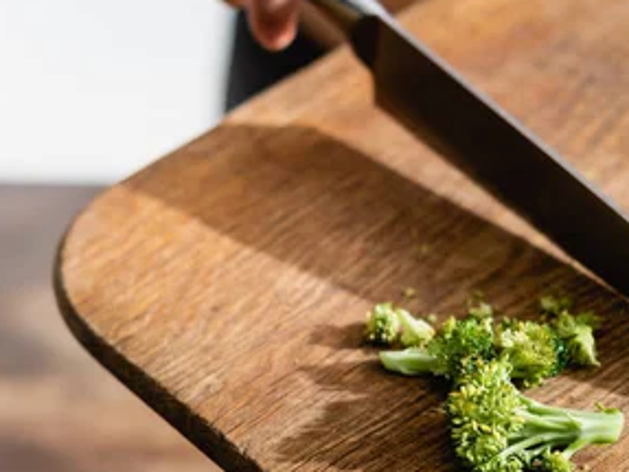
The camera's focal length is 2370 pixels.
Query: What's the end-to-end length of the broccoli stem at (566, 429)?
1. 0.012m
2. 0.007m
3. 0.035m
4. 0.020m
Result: 3
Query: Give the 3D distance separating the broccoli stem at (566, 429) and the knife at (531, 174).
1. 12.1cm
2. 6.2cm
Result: 1
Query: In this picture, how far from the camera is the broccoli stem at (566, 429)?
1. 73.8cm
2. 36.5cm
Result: 1
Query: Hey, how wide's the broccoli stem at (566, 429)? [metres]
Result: 0.014m
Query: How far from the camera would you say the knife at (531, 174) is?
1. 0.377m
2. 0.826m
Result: 2
